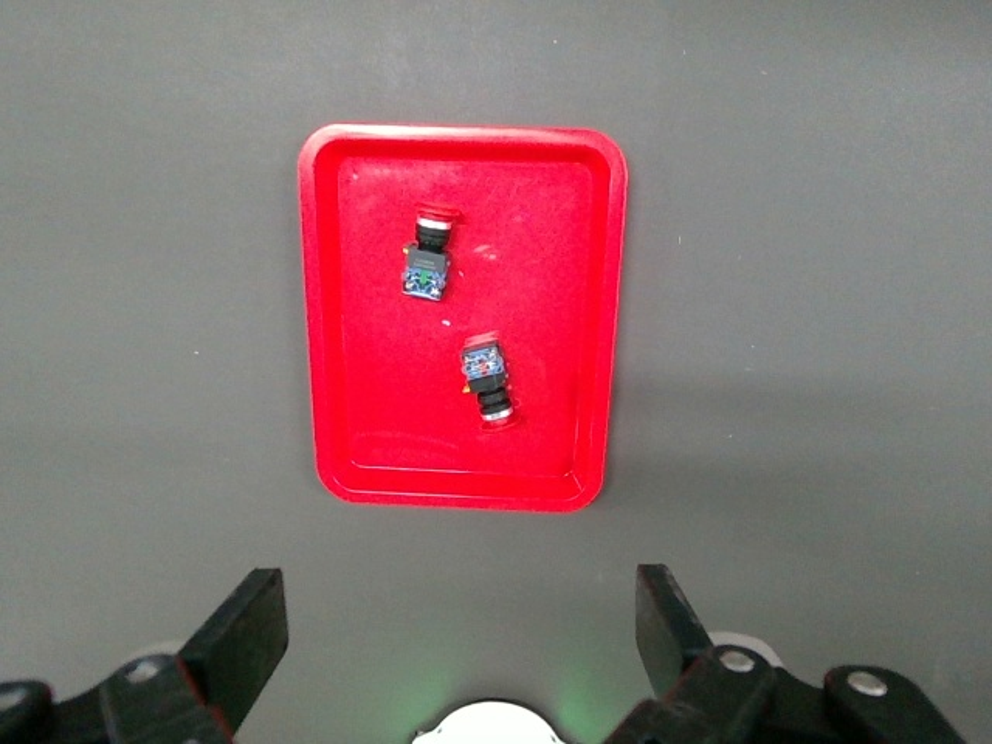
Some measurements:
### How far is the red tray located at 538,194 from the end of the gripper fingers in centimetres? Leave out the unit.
40.7

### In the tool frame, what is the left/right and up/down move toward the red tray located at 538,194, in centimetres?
4.1 right and 18.7 up

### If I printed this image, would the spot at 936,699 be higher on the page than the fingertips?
no

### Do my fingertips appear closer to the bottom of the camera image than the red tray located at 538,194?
yes

